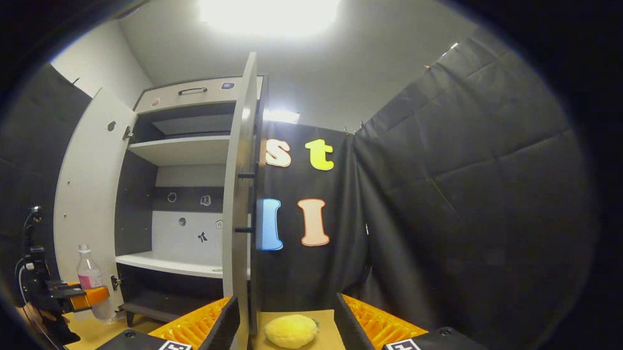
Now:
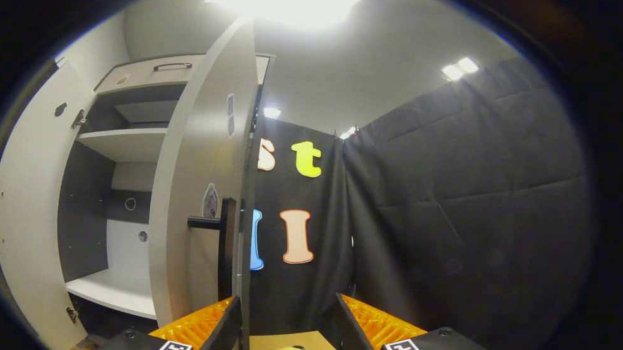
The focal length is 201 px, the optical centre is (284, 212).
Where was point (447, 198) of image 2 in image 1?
[439, 174]
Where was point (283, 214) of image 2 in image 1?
[300, 203]
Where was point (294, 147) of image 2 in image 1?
[308, 145]
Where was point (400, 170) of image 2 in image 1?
[399, 155]
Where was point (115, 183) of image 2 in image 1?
[158, 182]
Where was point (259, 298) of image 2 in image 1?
[278, 275]
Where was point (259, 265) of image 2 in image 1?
[278, 245]
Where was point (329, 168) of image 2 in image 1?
[341, 161]
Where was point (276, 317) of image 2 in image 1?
[297, 295]
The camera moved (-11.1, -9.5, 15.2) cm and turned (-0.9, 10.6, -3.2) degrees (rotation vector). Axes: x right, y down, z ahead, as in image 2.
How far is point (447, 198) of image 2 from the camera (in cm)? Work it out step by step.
Same point in image 1: (439, 174)
Lens distortion: too large to triangulate
Estimated depth ≈ 58.4 cm
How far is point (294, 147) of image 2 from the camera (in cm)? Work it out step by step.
Same point in image 1: (308, 145)
Lens distortion: too large to triangulate
Estimated depth ≈ 117.6 cm
